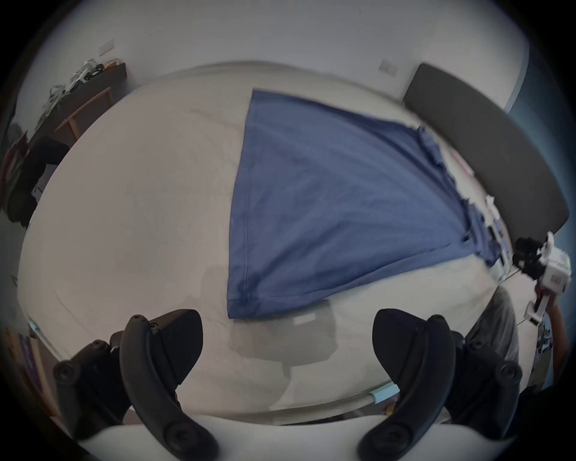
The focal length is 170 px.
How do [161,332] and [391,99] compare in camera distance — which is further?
[391,99]

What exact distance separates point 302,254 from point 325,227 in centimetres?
4.3

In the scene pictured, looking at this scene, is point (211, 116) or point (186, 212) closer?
point (186, 212)

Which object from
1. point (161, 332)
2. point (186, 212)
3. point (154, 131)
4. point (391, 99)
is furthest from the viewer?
point (391, 99)

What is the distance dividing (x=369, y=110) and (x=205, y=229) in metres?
0.689

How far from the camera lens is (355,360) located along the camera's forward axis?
129 mm

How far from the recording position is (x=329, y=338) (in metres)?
0.138

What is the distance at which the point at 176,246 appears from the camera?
0.152m

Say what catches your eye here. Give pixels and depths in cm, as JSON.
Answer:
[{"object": "shirt", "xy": [327, 202], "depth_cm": 21.0}]

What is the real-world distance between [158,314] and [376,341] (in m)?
0.177

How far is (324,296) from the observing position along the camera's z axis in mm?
155

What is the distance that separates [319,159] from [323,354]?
263 mm

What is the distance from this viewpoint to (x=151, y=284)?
129 mm

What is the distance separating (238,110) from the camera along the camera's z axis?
314 mm

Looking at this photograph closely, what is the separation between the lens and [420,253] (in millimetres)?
198

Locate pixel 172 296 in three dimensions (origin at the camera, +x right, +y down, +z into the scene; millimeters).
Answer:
(-109, 62, 129)

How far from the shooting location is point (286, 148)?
0.255m

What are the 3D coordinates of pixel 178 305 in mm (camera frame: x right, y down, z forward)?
(-102, 68, 127)
